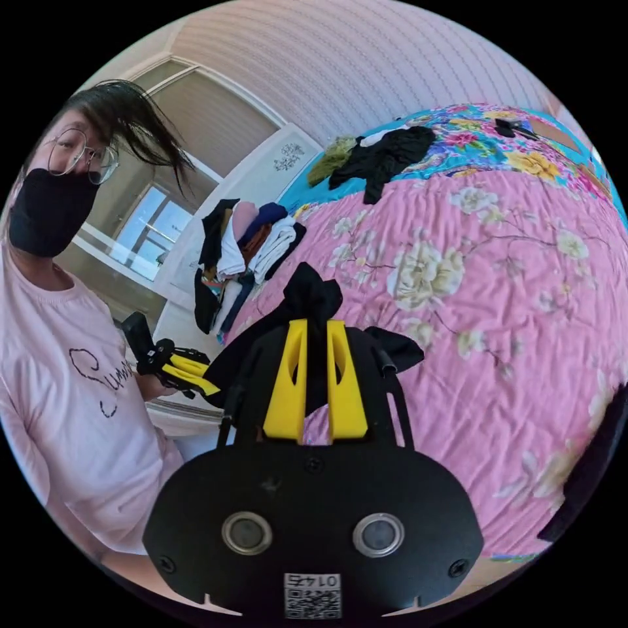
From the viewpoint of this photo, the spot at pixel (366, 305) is 44 cm away.
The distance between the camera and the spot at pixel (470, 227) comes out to 30 cm.
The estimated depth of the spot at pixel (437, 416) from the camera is 24 cm.
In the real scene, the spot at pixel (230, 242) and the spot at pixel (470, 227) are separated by 83 cm, point to point.
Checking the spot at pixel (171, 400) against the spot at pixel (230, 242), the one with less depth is the spot at pixel (230, 242).
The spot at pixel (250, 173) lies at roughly 118 cm from the camera.
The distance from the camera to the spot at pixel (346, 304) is 49 cm.
